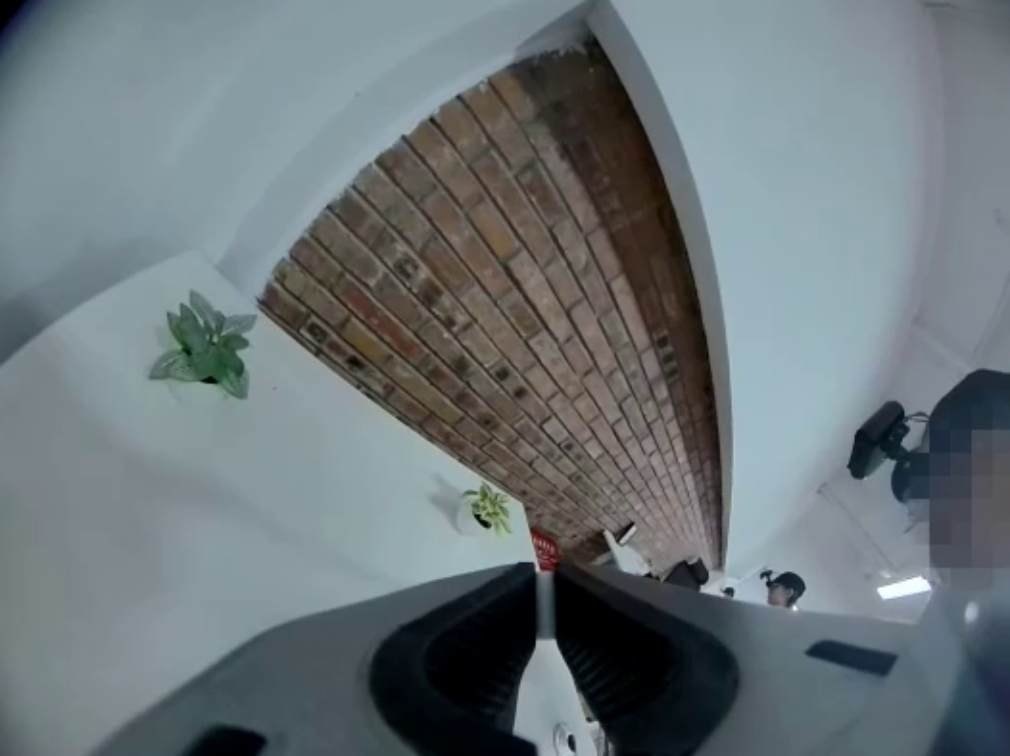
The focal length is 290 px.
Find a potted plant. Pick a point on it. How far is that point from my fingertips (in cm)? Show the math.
Where the fingertips would meet: pixel (562, 556), depth ~ 11.0 cm
Potted plant: pixel (484, 511), depth ~ 41.9 cm
Ahead = object depth - fingertip depth = 41.9 - 11.0 = 30.9 cm
Right of the fingertips ~ -9.4 cm
Down from the fingertips ~ 7.9 cm
Straight-line distance = sqrt(ahead**2 + right**2 + down**2) = sqrt(30.9**2 + (-9.4)**2 + 7.9**2) = 33.3 cm
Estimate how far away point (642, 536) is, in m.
1.73
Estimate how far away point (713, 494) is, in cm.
167.1
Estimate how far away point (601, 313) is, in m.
0.67
